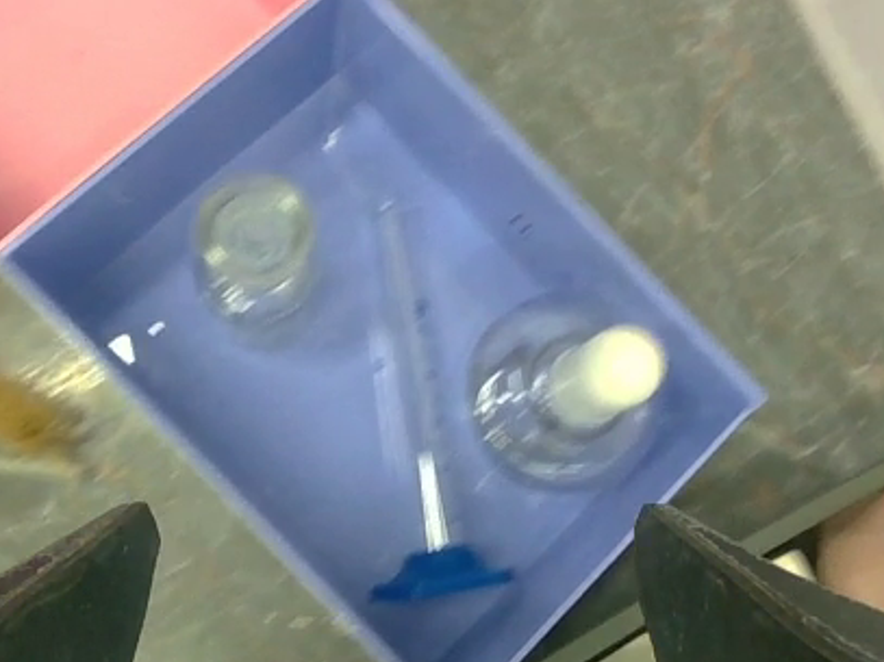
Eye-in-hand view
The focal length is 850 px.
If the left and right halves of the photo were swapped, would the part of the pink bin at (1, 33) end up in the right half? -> Yes.
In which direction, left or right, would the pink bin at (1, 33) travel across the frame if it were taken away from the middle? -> Left.
